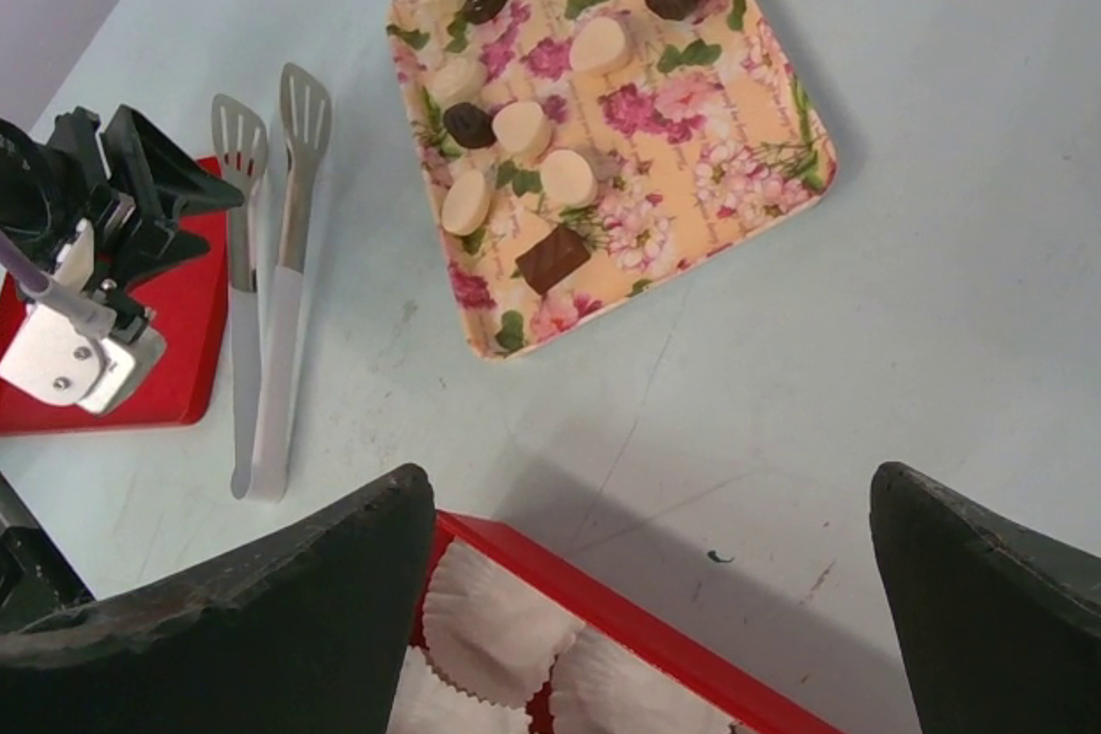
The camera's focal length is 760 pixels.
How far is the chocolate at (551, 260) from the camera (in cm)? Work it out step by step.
Actual size ~ 3.7 cm
Opposite edges: (527, 280), (580, 237)
Apparent size = sqrt((580 - 527)**2 + (280 - 237)**2) = 68 px
Distance from the camera = focal length * actual size / apparent size = 760 * 3.7 / 68 = 41.4 cm
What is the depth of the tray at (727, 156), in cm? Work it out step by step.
Actual size ~ 21.7 cm
Opposite edges: (426, 188), (763, 13)
Apparent size = sqrt((763 - 426)**2 + (188 - 13)**2) = 380 px
Distance from the camera = focal length * actual size / apparent size = 760 * 21.7 / 380 = 43.4 cm
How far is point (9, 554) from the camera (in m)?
0.521
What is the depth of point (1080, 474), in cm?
30.2
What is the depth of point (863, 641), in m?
0.315
